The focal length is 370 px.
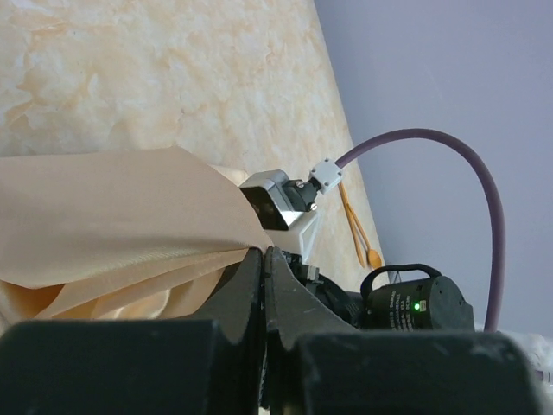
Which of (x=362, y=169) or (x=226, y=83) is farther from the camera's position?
(x=362, y=169)

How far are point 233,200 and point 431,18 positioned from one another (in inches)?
26.05

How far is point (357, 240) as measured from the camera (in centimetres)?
70.9

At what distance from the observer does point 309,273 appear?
24.3 cm

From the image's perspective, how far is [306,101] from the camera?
596mm

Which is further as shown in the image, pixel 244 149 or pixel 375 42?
pixel 375 42

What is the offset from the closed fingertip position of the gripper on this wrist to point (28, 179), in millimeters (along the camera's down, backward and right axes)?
(-35, -56, -136)

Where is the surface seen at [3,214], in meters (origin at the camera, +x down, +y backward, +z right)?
(0.004, -0.195, -0.147)

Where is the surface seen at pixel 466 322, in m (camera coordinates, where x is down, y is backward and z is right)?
(0.081, -0.265, 0.133)

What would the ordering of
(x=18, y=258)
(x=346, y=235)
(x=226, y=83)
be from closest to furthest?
(x=18, y=258) < (x=226, y=83) < (x=346, y=235)

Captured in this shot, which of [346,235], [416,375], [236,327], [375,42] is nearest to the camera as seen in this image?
[416,375]

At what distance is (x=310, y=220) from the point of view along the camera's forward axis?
275 mm

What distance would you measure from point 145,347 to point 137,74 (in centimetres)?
32.7

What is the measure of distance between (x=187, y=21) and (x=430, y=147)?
0.56 metres

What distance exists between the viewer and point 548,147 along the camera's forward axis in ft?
2.21

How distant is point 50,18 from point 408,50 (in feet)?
2.04

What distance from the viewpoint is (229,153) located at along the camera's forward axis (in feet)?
1.35

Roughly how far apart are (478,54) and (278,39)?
370mm

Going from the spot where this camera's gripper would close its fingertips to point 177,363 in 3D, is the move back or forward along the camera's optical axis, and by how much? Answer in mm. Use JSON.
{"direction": "back", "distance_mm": 118}

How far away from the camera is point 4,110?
222 mm

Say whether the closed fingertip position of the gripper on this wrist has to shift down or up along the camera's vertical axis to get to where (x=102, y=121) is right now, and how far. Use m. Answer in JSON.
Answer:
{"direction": "up", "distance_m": 0.085}

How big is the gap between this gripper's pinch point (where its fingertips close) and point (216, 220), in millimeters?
29

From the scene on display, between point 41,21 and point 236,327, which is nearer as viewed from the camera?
point 236,327

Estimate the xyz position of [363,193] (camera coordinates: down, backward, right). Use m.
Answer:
(-0.029, -0.772, 0.177)

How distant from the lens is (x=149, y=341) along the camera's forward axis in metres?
0.03

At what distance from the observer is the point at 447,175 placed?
77.1 centimetres

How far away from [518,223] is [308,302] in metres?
0.81
